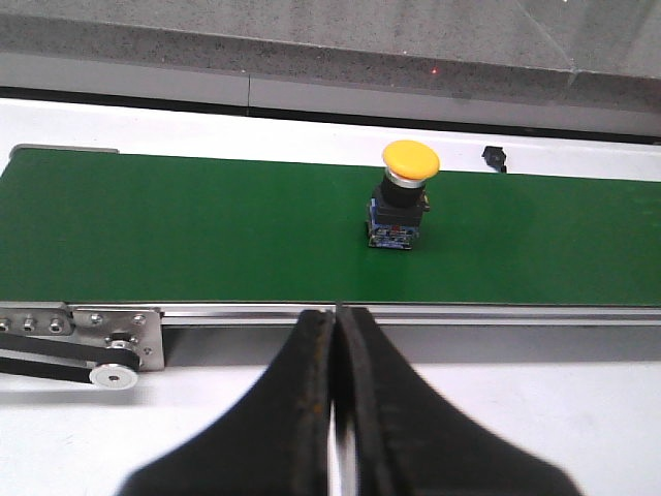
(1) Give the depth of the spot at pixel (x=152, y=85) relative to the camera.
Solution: 57.2cm
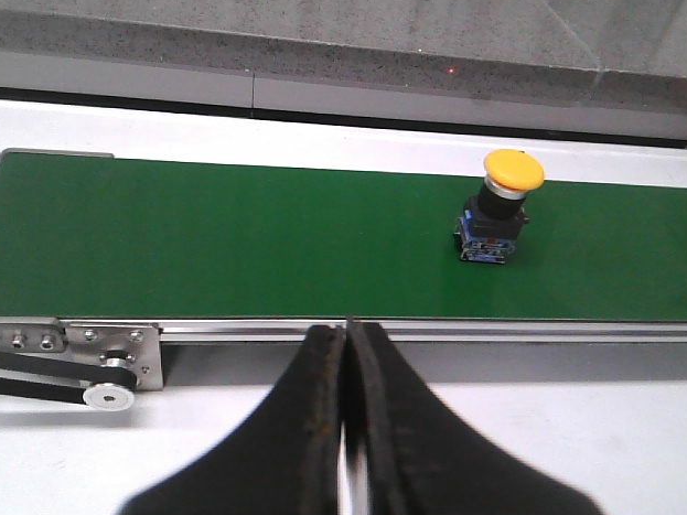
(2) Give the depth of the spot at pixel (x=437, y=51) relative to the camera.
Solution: 55.7cm
